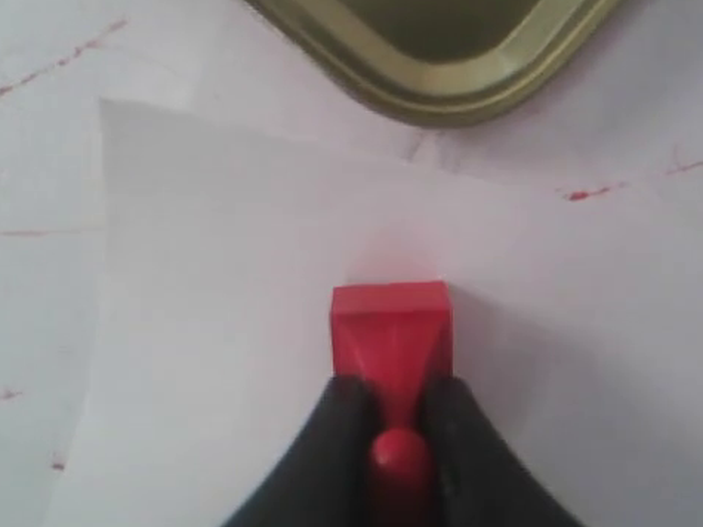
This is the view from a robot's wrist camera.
**Question:** how far behind the spot at pixel (468, 110), depth-wise, is the white paper at pixel (212, 432)? Tell me briefly. If something is missing from the image, reply null.
**Answer:** 2.2 centimetres, approximately.

**Question:** In this image, which is closer: the spot at pixel (539, 350) or the red stamp? Tell me briefly. If something is missing from the image, reply null.
**Answer:** The red stamp is closer to the camera.

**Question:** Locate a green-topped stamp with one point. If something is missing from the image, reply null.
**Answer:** null

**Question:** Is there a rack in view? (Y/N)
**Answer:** N

